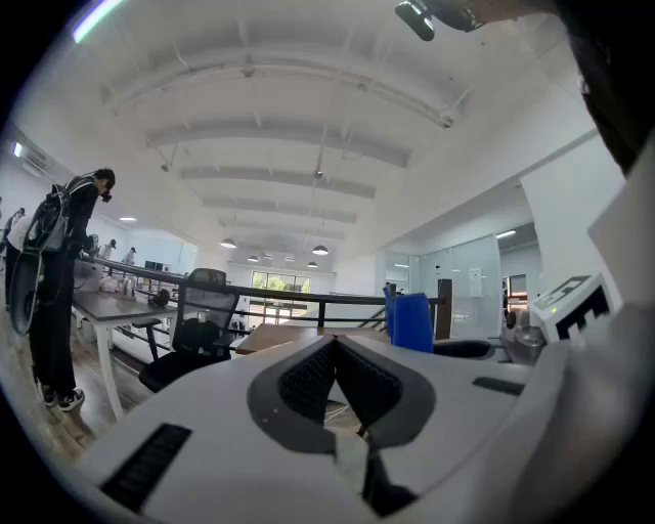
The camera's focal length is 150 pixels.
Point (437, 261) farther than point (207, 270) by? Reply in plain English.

The depth of point (437, 261) exceeds that of point (207, 270) by 2.85 m.

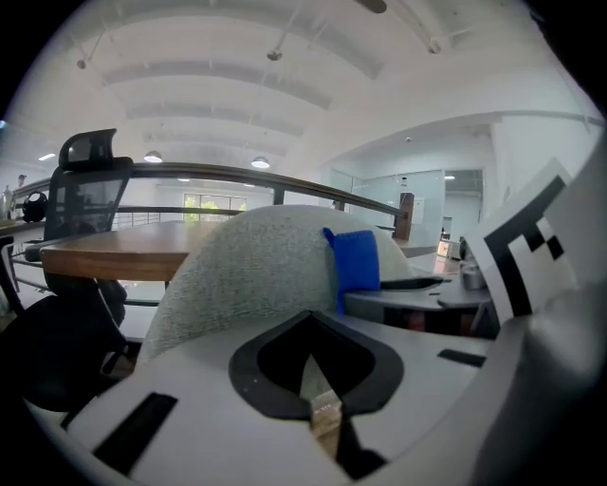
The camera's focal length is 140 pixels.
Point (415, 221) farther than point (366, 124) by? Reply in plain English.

The depth of point (415, 221) exceeds that of point (366, 124) by 1.05 m.

